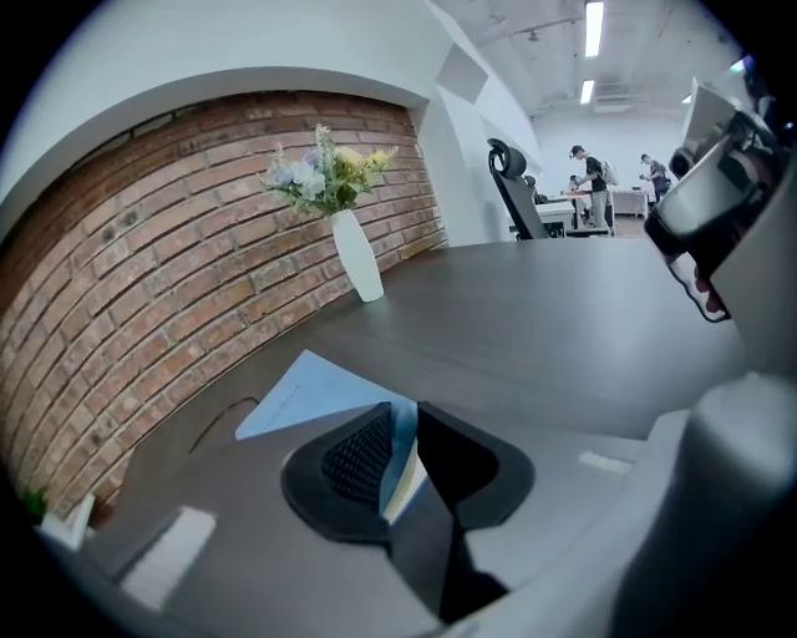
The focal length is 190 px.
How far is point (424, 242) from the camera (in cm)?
79.5
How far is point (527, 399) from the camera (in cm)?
12.9
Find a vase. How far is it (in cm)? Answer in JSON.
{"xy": [358, 259], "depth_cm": 40.0}
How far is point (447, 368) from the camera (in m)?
0.190
